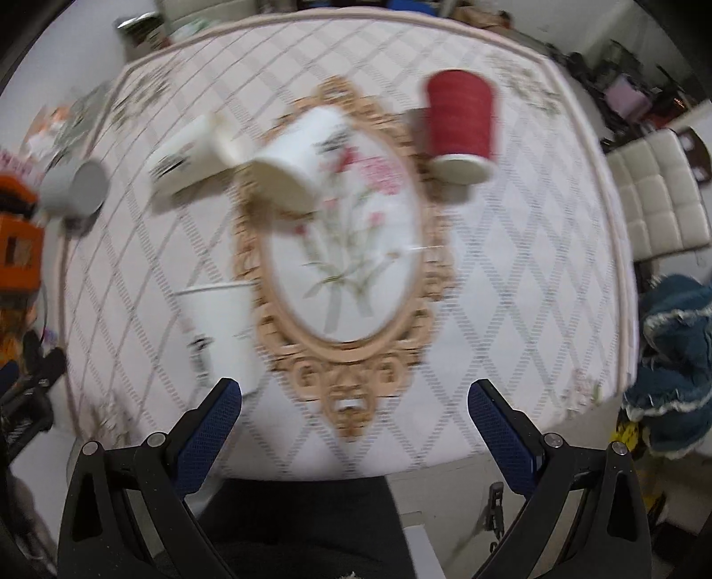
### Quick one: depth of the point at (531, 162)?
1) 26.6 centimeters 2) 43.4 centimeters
1

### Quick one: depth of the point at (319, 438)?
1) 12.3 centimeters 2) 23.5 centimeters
2

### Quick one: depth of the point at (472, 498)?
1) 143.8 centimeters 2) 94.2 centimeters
2

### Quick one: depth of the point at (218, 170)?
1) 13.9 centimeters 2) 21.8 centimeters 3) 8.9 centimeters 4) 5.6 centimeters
2

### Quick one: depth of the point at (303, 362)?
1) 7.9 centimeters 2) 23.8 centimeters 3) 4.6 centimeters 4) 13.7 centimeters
2

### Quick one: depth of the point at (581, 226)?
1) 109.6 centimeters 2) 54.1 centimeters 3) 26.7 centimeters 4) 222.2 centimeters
3

